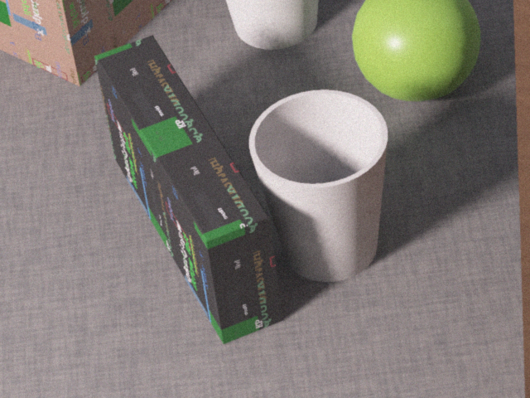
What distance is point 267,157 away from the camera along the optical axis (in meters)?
1.373

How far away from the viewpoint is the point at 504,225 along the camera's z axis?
141.0 cm

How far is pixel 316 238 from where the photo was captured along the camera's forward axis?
135.9 cm

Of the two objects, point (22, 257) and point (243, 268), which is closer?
point (243, 268)

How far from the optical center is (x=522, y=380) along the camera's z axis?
4.358 ft

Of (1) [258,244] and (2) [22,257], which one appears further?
(2) [22,257]

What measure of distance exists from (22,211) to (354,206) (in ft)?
0.749

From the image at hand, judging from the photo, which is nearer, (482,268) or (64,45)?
(482,268)

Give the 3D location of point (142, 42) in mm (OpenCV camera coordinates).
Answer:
(-72, -93, 1422)

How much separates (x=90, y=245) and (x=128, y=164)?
5.4 centimetres

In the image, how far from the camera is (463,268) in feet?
4.562

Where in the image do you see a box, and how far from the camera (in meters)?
[190,189], 1.333 meters

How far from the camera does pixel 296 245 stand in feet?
4.502

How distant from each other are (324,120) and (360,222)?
6.7 cm

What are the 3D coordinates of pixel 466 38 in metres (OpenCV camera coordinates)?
(0.122, -0.097, 1.450)

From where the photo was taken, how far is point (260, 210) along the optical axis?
1.317 m

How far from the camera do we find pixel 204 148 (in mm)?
1355

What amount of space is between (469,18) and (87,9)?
0.788 feet
